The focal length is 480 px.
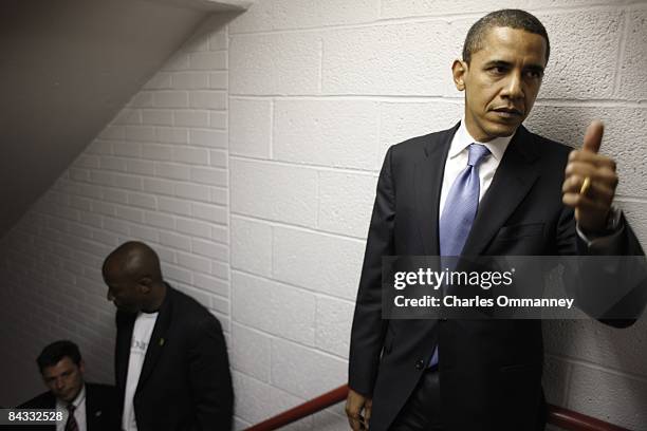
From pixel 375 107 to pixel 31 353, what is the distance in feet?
12.5

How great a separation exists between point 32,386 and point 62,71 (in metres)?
3.01

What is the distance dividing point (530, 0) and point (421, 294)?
0.94 metres

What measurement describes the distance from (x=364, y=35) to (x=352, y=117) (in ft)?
1.01

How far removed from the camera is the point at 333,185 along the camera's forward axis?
197cm

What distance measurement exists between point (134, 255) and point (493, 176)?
1859 millimetres

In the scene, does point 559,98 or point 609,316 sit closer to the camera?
point 609,316

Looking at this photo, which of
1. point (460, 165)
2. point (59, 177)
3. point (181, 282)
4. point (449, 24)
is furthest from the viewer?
point (59, 177)

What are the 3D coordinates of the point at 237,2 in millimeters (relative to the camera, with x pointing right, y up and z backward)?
(-385, 952, -2127)

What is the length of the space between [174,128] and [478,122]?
6.11 ft

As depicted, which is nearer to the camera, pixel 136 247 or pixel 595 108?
pixel 595 108

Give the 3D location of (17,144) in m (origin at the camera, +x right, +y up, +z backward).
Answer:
(-1.79, 0.42, -2.79)

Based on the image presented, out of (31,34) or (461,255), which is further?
(31,34)

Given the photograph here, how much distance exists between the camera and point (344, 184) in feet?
6.34

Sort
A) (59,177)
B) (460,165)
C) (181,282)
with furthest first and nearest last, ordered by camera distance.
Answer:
(59,177) > (181,282) > (460,165)

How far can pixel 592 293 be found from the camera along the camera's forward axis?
109 cm

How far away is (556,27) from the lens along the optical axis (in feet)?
4.59

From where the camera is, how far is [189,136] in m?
2.54

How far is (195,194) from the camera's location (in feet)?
8.42

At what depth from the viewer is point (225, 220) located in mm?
2424

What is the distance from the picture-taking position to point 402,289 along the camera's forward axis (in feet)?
4.65

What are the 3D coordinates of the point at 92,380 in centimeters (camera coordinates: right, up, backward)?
(-169, -121, -348)

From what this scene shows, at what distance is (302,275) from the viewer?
7.04 ft
